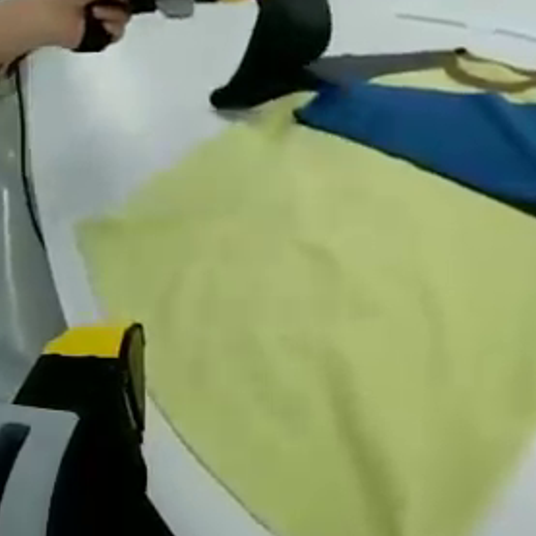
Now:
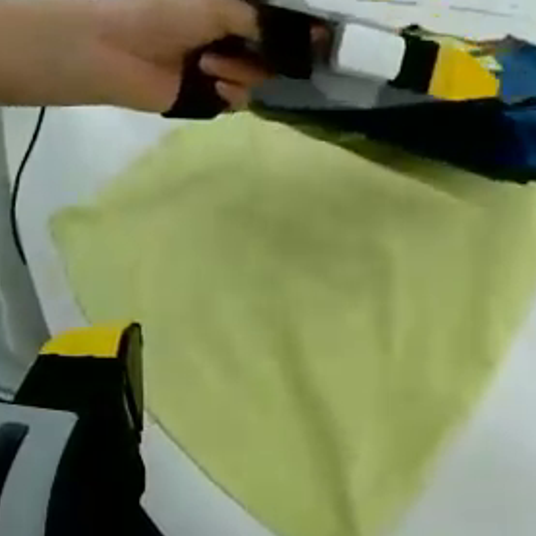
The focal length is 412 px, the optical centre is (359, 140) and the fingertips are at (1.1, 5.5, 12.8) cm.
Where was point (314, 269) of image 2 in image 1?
[356, 299]
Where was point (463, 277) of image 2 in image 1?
[513, 320]
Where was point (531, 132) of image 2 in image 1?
out of view
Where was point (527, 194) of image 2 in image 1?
out of view
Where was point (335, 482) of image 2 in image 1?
[387, 524]
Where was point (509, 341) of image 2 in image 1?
out of view
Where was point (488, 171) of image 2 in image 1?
out of view
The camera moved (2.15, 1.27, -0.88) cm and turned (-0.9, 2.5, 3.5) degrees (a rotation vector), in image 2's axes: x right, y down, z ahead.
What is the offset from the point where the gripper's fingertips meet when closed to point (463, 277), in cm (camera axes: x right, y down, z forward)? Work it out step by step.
Match in image 1: (513, 320)
Lens distortion: too large to triangulate
Estimated depth ≈ 19.9 cm
Right of the camera ≈ 5.3 cm
Down from the camera ≈ 7.1 cm
From the fingertips = (right, down, depth) - fingertips = (5.3, 7.1, 19.9) - (1.1, 5.5, 12.8) = (4.2, 1.6, 7.1) cm
Is that point where the fingertips would close? no
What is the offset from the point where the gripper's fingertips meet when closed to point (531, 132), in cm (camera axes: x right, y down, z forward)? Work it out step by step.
Match in image 1: out of view, so can't triangulate
Estimated depth ≈ 27.0 cm
Right of the camera ≈ 11.9 cm
Down from the camera ≈ -0.6 cm
From the fingertips = (right, down, depth) - fingertips = (11.9, -0.6, 27.0) - (1.1, 5.5, 12.8) = (10.8, -6.1, 14.2) cm
Is that point where the fingertips would close? no
